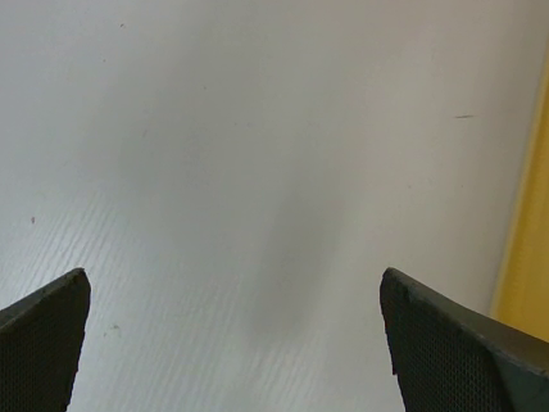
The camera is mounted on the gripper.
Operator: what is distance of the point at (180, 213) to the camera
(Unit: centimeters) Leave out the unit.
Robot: 31
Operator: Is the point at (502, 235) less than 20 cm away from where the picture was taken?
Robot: No.
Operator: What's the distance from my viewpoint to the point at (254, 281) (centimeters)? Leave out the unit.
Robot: 31
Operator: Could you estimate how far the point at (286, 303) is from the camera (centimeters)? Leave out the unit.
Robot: 31
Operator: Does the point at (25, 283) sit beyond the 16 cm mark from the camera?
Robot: Yes.
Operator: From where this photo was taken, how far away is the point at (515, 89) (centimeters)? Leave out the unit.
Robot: 34
